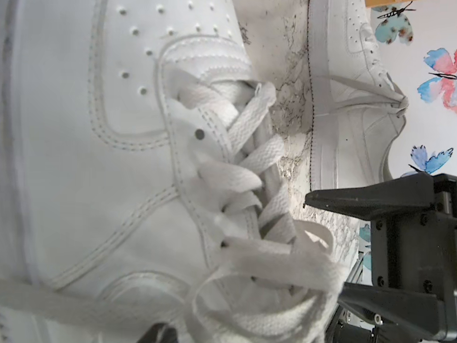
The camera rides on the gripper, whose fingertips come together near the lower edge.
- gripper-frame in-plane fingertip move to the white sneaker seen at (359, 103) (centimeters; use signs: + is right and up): +10, -3
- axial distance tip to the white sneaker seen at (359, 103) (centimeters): 31
